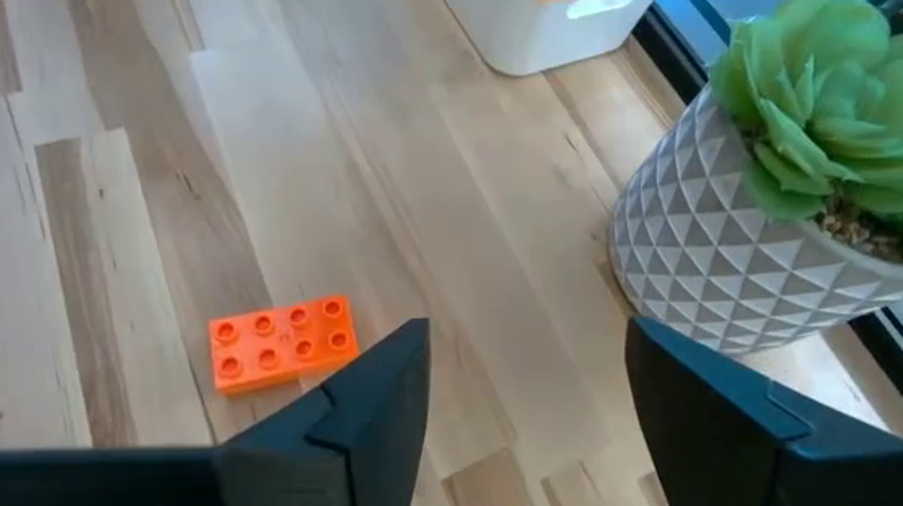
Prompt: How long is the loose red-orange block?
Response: Approximately 6.4 cm

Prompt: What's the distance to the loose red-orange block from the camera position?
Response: Approximately 24.3 cm

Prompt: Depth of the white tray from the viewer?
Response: Approximately 32.1 cm

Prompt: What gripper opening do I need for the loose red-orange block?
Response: Approximately 3.4 cm

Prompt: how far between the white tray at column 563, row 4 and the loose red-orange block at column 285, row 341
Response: Approximately 25.2 cm

